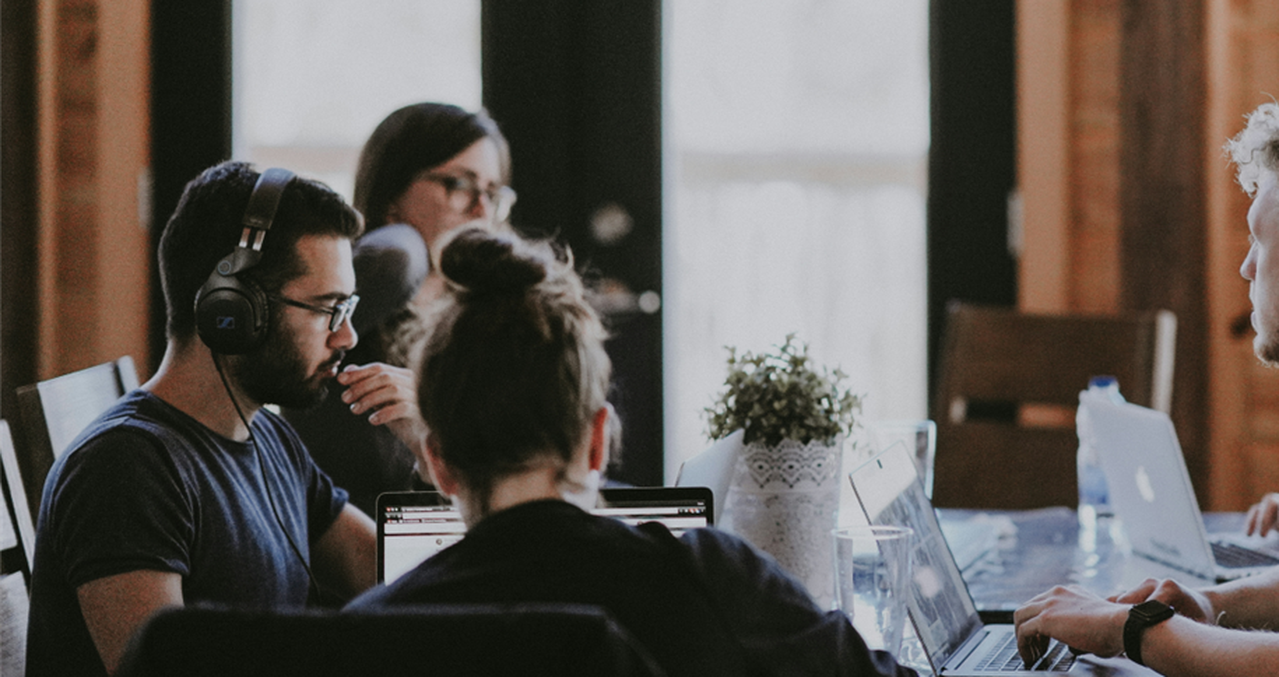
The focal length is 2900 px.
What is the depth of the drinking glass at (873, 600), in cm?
265.5
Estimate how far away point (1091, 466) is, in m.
3.40
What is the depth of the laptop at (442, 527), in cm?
275.6
